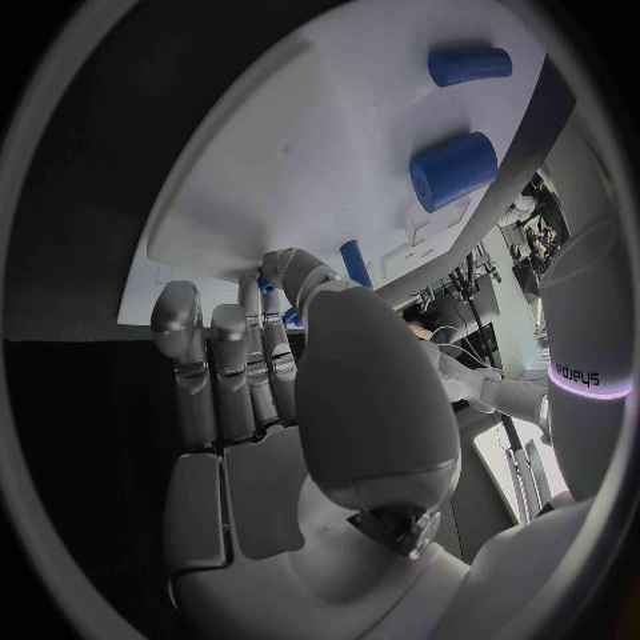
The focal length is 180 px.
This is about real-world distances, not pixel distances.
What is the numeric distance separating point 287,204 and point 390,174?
0.253 feet

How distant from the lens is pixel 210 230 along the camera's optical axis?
7.7cm

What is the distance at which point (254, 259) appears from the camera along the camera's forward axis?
11.5 cm

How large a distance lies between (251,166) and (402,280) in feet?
1.44

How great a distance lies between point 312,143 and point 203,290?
0.432ft

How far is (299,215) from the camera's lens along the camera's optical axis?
0.10 m

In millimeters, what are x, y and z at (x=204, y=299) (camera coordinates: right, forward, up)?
(-107, 153, 16)

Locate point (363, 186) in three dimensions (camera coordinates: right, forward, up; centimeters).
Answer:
(3.3, 11.0, 7.5)

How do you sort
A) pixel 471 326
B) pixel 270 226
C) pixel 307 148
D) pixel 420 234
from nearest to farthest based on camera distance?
pixel 307 148 → pixel 270 226 → pixel 420 234 → pixel 471 326

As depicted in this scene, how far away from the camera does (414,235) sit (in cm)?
15.7

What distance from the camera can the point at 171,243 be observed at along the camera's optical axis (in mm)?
70

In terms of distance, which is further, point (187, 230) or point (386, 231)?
point (386, 231)

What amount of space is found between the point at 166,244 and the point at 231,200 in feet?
0.13

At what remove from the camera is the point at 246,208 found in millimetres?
77

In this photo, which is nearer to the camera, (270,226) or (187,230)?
(187,230)

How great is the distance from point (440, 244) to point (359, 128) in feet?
0.89

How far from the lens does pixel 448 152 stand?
7.9 cm

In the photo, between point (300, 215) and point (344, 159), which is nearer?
point (344, 159)

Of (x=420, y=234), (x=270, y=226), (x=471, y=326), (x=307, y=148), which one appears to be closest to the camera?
(x=307, y=148)

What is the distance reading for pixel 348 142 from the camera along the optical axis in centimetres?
6.5

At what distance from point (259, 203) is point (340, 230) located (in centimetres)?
6.7

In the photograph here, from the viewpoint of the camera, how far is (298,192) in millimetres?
83

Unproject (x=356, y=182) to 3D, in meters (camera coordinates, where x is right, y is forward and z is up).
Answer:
(0.023, 0.089, 0.062)
